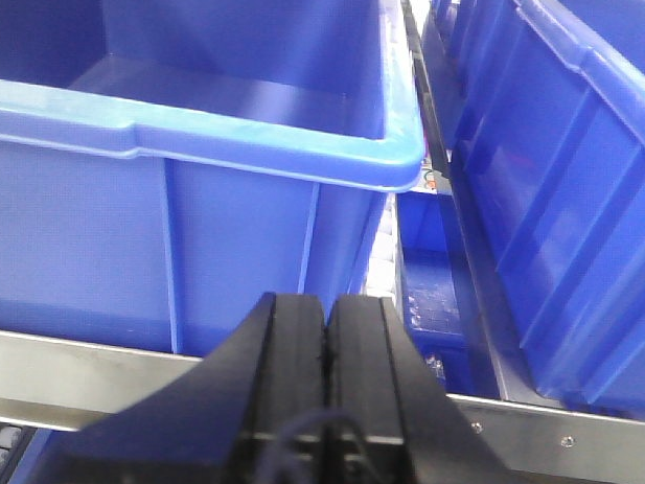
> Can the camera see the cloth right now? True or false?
False
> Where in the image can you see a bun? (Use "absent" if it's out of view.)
absent
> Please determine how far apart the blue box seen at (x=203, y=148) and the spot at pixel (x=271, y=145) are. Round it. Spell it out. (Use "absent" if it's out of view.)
Three centimetres
